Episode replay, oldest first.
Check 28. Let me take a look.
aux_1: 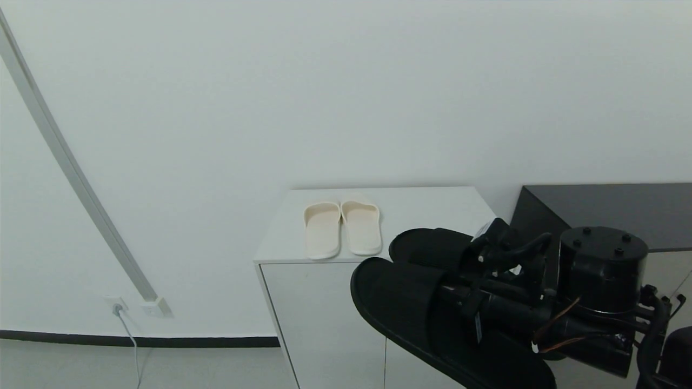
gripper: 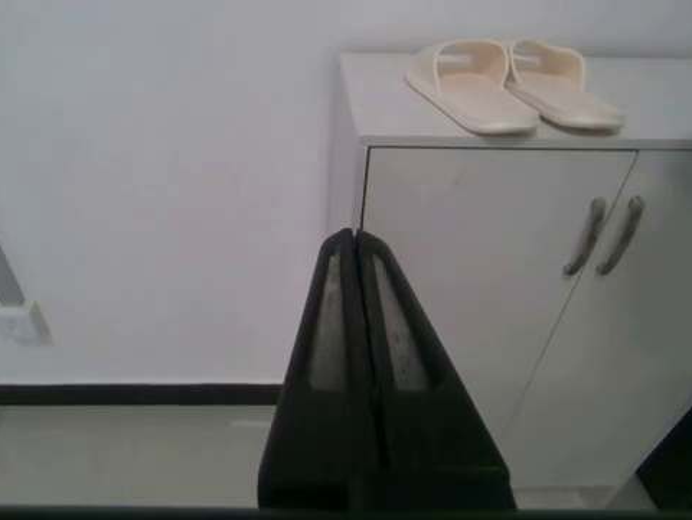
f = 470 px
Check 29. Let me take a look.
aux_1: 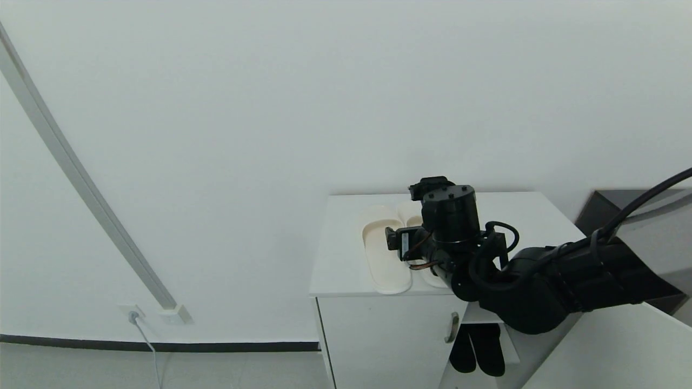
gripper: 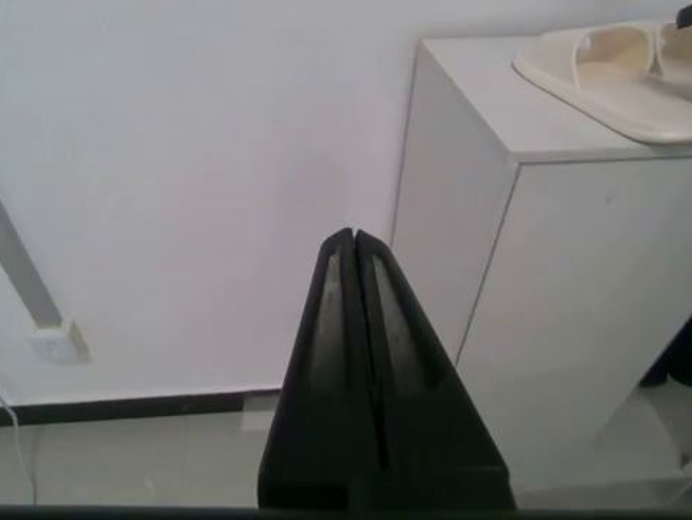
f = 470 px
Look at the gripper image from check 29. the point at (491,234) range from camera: 32.4 centimeters.
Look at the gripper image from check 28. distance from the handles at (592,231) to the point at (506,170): 10.0 centimeters.
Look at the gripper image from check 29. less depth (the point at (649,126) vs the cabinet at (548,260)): The point at (649,126).
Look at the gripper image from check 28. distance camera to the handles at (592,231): 40.4 centimeters.
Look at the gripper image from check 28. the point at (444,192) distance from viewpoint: 37.3 centimeters.
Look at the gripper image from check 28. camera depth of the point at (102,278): 66.8 centimeters.
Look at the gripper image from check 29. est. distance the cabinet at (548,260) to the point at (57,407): 77.6 centimeters.
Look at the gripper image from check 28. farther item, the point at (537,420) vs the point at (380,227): The point at (537,420).
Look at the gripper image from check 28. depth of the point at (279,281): 70.4 centimeters.
